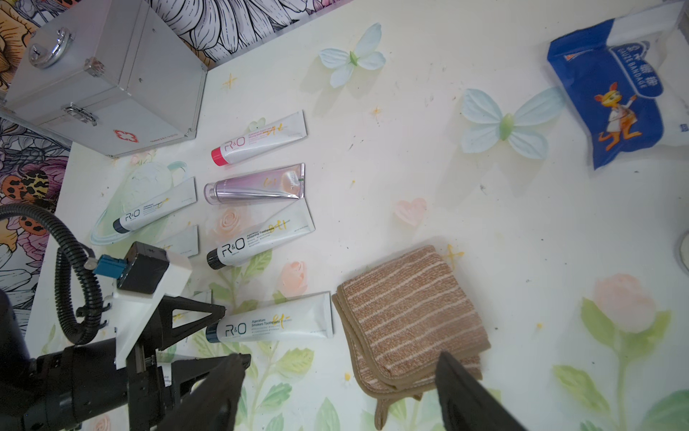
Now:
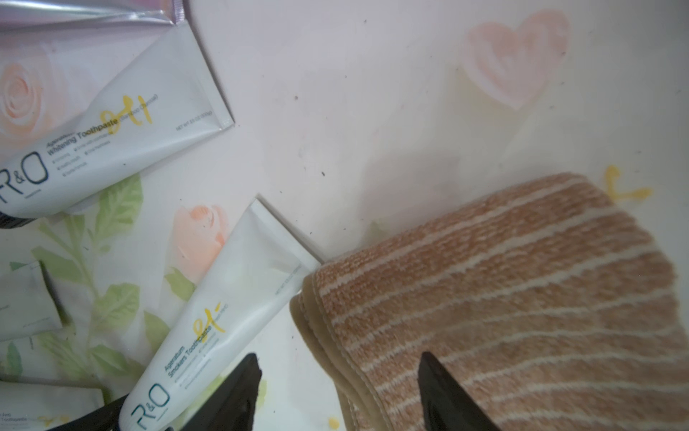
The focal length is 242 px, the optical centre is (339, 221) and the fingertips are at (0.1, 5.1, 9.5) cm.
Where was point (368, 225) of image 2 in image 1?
[364, 266]
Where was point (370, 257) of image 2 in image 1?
[363, 274]
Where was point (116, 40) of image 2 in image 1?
[276, 202]
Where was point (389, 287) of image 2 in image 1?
[369, 284]
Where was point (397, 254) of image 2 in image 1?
[372, 272]
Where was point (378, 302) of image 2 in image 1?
[365, 291]
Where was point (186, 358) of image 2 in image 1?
[262, 324]
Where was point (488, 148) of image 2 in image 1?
[406, 238]
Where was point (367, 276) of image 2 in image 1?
[361, 281]
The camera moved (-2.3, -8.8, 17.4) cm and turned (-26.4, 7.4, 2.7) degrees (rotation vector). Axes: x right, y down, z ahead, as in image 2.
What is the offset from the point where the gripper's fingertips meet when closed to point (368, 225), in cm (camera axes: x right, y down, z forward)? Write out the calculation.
Match in image 1: (364, 266)
Lens distortion: small, but non-square pixels can throw off triangulation
Depth ≈ 12.1 cm
Right of the camera = (x − centre x) × depth / focal length = (368 − 339) × 12.1 / 242 = 1.4 cm
Down from the camera = (y − centre y) × depth / focal length = (225 − 221) × 12.1 / 242 = 0.2 cm
From the fingertips = (right, down, depth) − fingertips = (1.4, 0.2, 12.1) − (0.1, 5.1, 9.5) = (1.3, -4.9, 2.6) cm
Between the fingers? no
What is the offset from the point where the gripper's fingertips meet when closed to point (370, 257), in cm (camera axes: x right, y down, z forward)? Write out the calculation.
Match in image 1: (363, 274)
Lens distortion: small, but non-square pixels can throw off triangulation
Depth ≈ 11.6 cm
Right of the camera = (x − centre x) × depth / focal length = (370 − 339) × 11.6 / 242 = 1.5 cm
Down from the camera = (y − centre y) × depth / focal length = (257 − 221) × 11.6 / 242 = 1.7 cm
From the fingertips = (right, down, depth) − fingertips = (1.5, 1.7, 11.6) − (0.1, 5.1, 9.5) = (1.4, -3.4, 2.1) cm
Between the fingers? no
